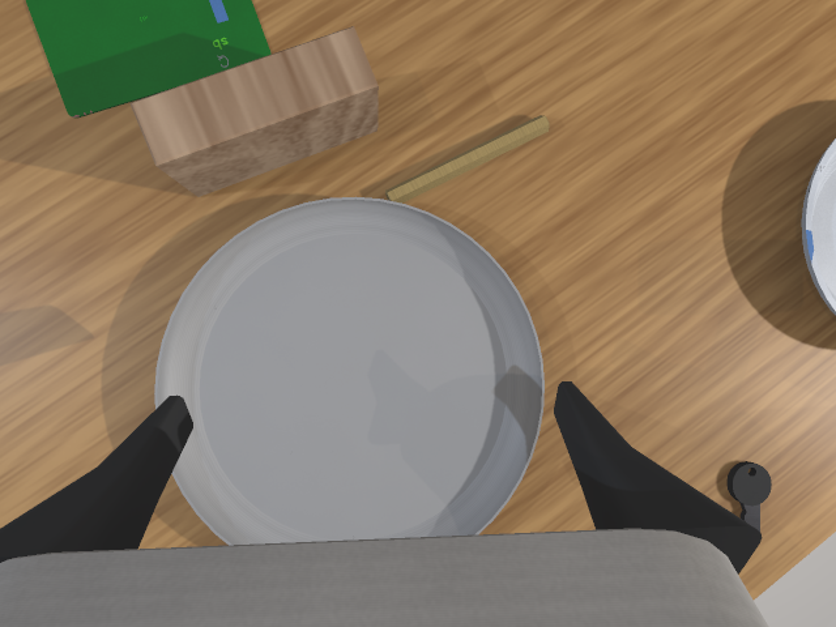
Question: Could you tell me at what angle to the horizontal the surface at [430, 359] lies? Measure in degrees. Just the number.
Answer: 0

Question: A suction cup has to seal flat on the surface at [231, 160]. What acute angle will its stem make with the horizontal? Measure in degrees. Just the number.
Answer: 0

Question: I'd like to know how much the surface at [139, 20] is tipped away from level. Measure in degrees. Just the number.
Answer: 0

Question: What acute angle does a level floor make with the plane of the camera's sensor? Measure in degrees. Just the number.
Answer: 6

